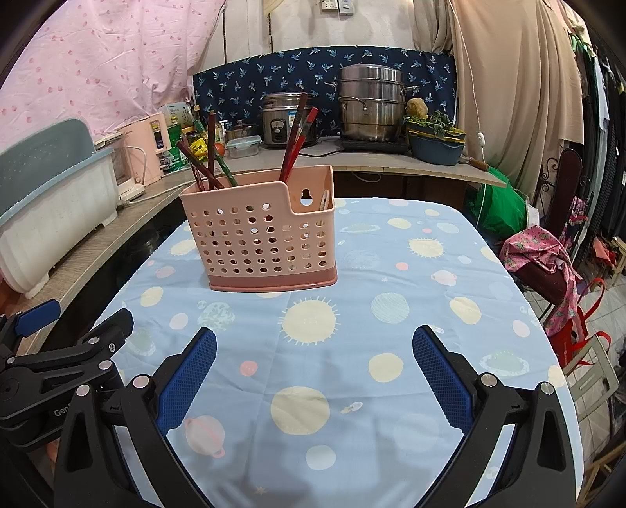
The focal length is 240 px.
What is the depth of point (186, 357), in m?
0.082
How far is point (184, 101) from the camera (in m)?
1.011
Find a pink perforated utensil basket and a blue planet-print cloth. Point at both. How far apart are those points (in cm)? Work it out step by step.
Pink perforated utensil basket: pixel (261, 235), depth ≈ 27.5 cm
Blue planet-print cloth: pixel (313, 408), depth ≈ 19.1 cm
Difference in the image plane ≈ 17.4 cm
Depth difference = 27.5 − 19.1 = 8.4 cm
Distance = √(difference in the image plane² + depth difference²) = √(17.4² + 8.4²) = 19.3 cm
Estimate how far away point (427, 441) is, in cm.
14.9
